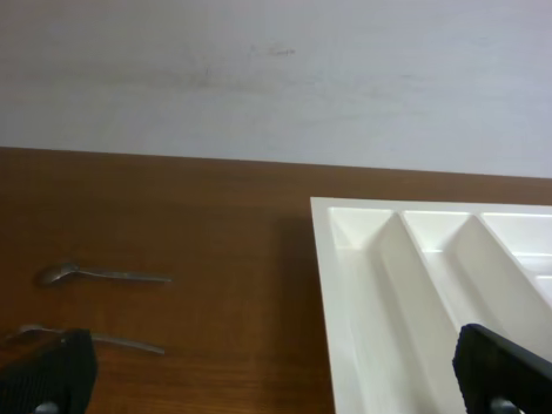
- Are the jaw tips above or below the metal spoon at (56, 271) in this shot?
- Below.
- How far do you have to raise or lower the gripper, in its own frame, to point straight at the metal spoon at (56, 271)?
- Down: 14.4 cm.
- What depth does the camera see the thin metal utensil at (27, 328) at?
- 31.0 cm.
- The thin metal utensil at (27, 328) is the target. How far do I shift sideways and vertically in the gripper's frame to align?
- Left: 20.6 cm, down: 15.0 cm.
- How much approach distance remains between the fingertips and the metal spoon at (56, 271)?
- 23.8 cm.
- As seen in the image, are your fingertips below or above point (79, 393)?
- Above.
